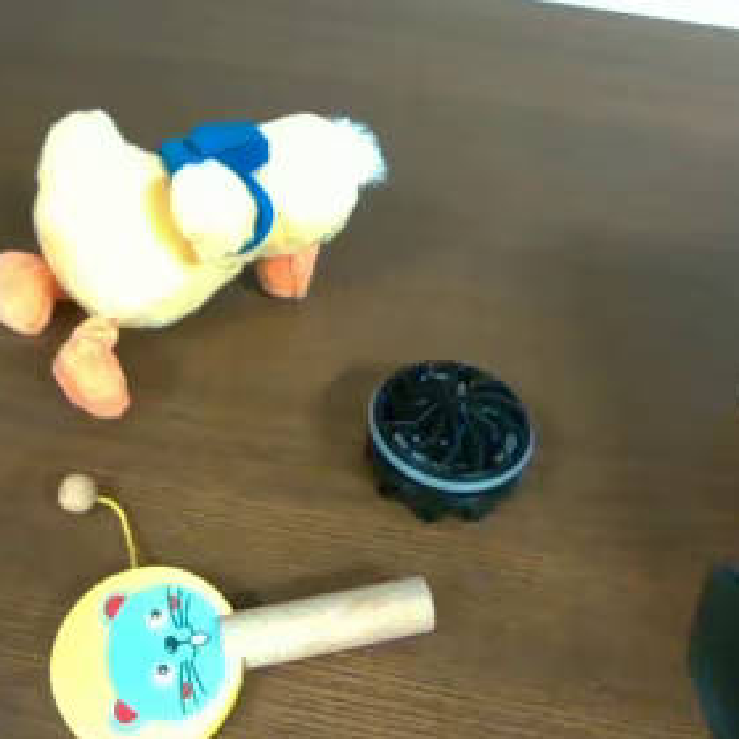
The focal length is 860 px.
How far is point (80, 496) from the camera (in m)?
0.26
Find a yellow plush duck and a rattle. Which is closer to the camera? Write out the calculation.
Yellow plush duck: pixel (162, 218), depth ≈ 28.0 cm
Rattle: pixel (157, 647), depth ≈ 22.1 cm
Compare the depths: 22.1 < 28.0
Answer: rattle
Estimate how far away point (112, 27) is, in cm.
50.0
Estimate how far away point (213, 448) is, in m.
0.28
